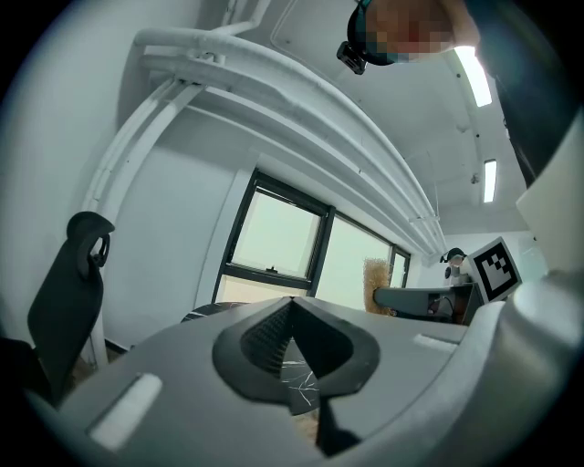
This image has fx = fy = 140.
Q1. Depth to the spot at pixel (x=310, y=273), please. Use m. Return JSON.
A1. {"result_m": 1.41}

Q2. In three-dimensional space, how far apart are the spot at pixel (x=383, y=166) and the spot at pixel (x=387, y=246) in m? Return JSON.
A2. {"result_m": 1.77}

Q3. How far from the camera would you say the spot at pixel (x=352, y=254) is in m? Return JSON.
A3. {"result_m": 1.74}

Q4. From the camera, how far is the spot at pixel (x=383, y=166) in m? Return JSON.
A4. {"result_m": 0.98}

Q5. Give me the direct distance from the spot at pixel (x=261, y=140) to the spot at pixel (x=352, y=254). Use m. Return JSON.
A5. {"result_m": 1.66}

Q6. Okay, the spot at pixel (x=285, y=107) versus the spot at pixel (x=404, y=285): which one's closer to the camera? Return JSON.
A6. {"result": "spot at pixel (x=285, y=107)"}

